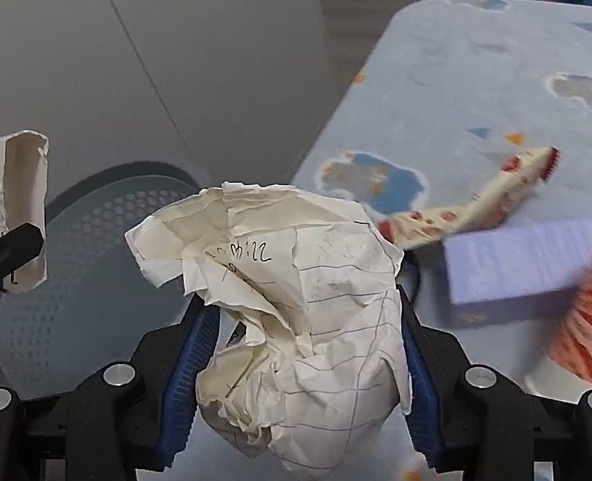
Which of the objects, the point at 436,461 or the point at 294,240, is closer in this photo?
the point at 436,461

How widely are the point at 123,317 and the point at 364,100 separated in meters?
0.38

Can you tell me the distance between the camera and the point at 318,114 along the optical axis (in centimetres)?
101.9

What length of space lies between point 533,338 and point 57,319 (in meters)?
0.44

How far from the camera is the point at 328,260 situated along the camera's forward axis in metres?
0.10

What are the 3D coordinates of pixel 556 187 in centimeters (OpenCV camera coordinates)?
(18.4, -3.3, 26.0)

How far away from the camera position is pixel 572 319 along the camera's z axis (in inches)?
6.01

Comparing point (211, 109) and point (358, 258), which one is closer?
point (358, 258)

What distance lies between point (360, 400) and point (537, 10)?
1.759ft

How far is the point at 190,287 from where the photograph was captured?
108mm

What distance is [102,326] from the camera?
1.551 feet

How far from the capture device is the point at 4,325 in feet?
1.10

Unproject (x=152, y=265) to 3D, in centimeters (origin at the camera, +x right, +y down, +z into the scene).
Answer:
(-4.1, 0.8, 11.8)

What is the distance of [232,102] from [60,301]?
0.47 metres

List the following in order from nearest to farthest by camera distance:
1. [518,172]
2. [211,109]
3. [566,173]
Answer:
[518,172], [566,173], [211,109]

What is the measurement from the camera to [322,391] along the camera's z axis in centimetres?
9.0

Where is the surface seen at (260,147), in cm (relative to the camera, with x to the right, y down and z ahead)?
(-7.1, -18.6, 84.6)

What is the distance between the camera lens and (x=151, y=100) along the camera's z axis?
57.8 centimetres

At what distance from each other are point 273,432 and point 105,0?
22.32 inches

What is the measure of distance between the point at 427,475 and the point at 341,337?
5.45 inches

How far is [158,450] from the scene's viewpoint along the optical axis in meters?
0.07

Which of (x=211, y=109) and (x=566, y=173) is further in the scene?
(x=211, y=109)

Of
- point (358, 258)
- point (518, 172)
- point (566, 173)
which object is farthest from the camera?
point (566, 173)
